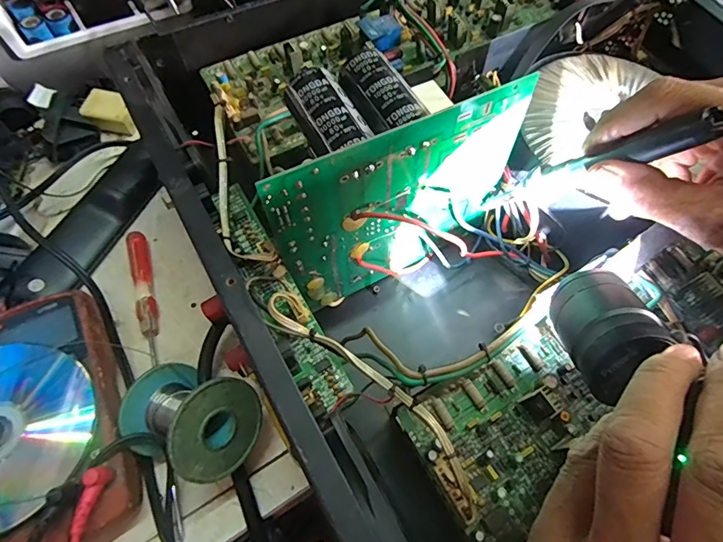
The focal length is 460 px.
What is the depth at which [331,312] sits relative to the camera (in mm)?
382

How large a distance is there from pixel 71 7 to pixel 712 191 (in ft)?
1.822

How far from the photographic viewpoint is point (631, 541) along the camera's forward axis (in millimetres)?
132

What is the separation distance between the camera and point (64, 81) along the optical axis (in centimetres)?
47.2

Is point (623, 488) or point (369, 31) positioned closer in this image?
point (623, 488)

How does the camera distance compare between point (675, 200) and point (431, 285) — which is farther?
point (431, 285)

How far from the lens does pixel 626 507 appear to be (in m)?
0.133

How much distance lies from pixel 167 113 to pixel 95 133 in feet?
0.613

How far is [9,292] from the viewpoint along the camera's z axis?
380 mm

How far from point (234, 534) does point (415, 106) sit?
0.980ft

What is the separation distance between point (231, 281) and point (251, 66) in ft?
0.688

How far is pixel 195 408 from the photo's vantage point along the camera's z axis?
0.279 meters

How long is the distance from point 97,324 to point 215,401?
0.433 feet

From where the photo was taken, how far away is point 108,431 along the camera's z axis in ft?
1.039

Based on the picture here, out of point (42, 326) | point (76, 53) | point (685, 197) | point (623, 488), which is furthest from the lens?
point (76, 53)

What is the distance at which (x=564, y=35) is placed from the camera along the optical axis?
38.4cm

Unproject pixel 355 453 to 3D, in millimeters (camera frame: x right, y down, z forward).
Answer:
(-2, 87, 224)

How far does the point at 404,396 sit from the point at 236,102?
0.253 metres

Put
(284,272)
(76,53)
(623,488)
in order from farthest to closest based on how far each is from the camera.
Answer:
(76,53)
(284,272)
(623,488)

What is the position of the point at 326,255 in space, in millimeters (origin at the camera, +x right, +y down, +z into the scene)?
(-23, -11, 313)

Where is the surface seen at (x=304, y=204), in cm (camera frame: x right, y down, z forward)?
(-3.1, -3.7, 25.5)

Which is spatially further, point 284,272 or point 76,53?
point 76,53

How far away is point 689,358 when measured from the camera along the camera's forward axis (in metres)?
0.159
